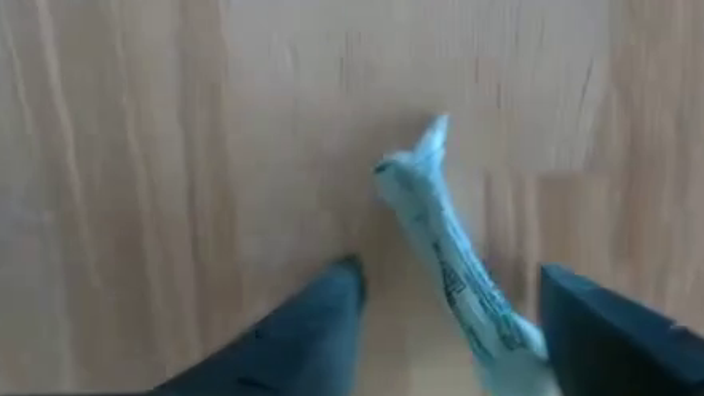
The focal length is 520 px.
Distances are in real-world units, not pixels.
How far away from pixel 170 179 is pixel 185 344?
0.109 feet

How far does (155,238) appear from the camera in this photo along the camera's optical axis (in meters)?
0.104

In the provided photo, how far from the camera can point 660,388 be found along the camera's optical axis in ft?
0.199

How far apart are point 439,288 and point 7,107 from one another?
0.086 m

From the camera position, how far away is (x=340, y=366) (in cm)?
9.0

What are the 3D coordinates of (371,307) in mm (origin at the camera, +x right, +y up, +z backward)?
(4, -22, -104)

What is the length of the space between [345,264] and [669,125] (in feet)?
0.233

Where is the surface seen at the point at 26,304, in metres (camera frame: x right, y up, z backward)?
(-0.062, -0.021, -0.107)

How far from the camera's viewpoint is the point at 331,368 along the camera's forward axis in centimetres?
8.4

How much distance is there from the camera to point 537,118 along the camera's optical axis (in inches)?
3.86

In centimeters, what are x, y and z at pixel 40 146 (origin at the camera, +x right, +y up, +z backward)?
(-5.7, 1.0, -10.1)

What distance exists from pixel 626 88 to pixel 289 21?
0.217 ft

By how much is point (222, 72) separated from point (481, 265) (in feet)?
0.196

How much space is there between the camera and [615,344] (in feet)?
0.232

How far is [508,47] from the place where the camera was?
0.096 m

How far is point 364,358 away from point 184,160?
53mm

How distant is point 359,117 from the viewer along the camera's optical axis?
9.9 centimetres

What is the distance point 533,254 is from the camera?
103 mm
